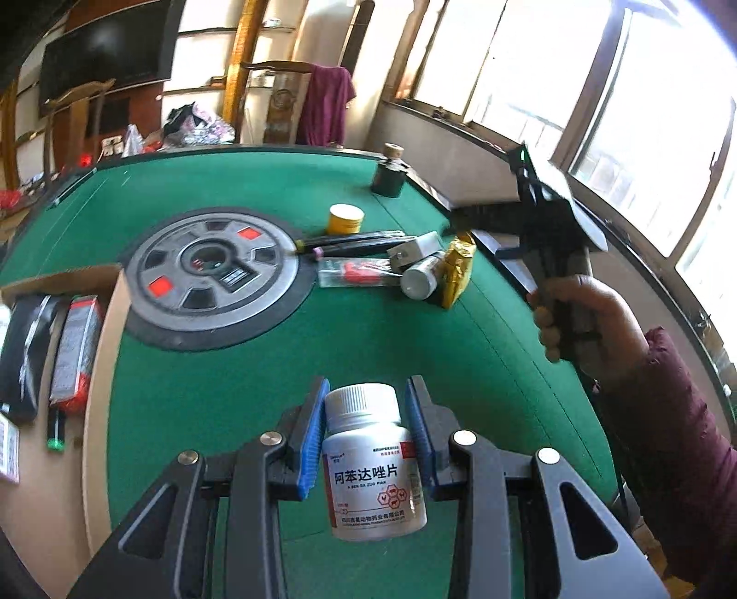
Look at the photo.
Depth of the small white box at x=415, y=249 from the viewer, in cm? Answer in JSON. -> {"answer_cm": 29.3}
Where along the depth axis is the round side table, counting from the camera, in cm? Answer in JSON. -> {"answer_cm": null}
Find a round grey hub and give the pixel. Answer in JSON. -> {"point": [210, 272]}
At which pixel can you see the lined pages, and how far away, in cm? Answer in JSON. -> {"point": null, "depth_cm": null}
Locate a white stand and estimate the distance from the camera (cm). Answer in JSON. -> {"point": null, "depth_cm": null}
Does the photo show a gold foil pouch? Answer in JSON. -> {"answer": true}
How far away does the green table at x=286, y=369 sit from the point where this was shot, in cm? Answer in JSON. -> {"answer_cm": 20.2}
